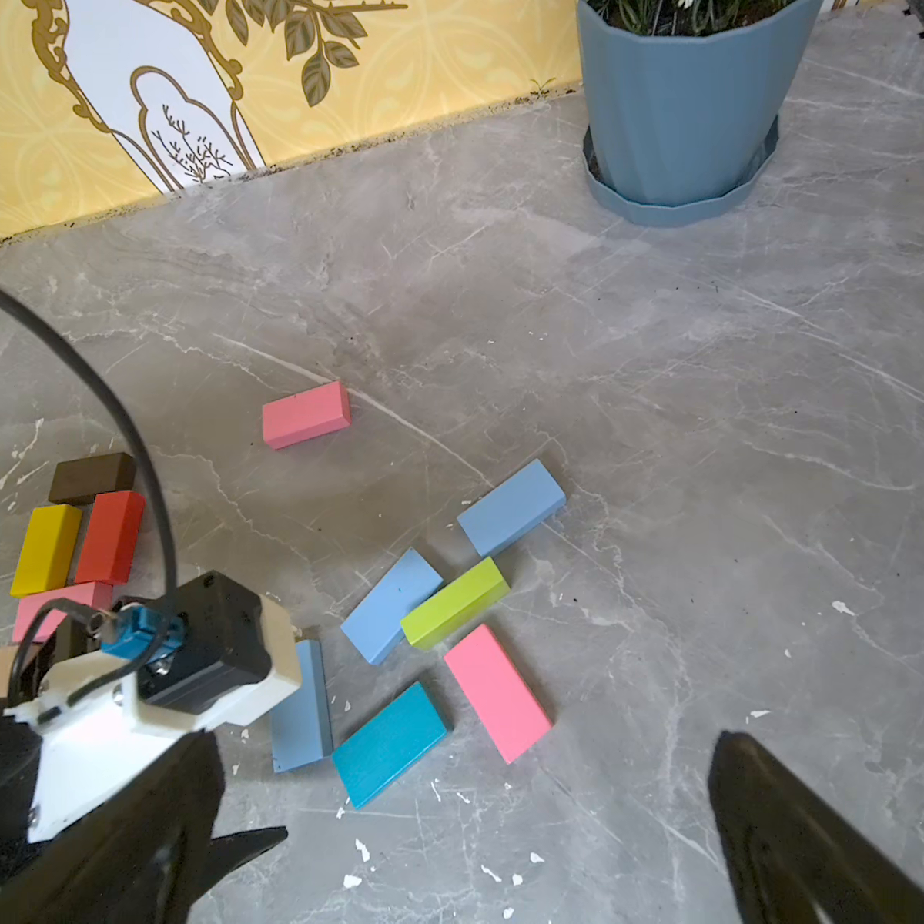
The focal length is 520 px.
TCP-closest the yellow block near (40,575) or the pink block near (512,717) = pink block
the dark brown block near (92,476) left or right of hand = left
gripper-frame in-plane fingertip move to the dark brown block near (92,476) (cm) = left 26.8 / down 8.9
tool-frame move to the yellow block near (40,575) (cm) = left 28.6 / down 13.4 / forward 22.2
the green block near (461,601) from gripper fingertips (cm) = 18.6
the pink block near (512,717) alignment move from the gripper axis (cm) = right 2.9 / down 14.1
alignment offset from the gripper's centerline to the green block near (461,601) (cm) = right 0.3 / down 9.9
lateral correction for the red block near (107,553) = left
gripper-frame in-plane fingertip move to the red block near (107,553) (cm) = left 23.3 / down 11.6
